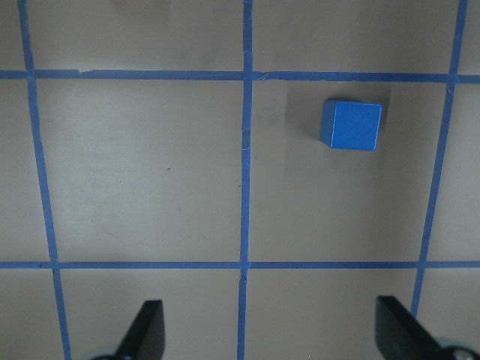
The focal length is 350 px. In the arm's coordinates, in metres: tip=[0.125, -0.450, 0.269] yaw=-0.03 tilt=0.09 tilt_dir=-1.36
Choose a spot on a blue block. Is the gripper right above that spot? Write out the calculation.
Blue block: at (350, 123)
Where the gripper would land: (246, 183)
Error right in the image ~ 0.109 m
Error up in the image ~ 0.073 m
Image right, in the arm's axes = (cos(yaw), sin(yaw)) = (cos(-0.03), sin(-0.03)) = (1.000, -0.030)
Image up, in the arm's axes = (-sin(yaw), cos(yaw)) = (0.030, 1.000)
Move = error right * image right + error up * image up = 0.109 * (1.000, -0.030) + 0.073 * (0.030, 1.000) = (0.111, 0.070) m
Target = tip + move = (0.125, -0.450) + (0.111, 0.070) = (0.236, -0.380) m
Distance to move = sqrt(0.111**2 + 0.070**2) = 0.131 m
Lined up (within 0.02 m)? 0.131 >= 0.02, so no
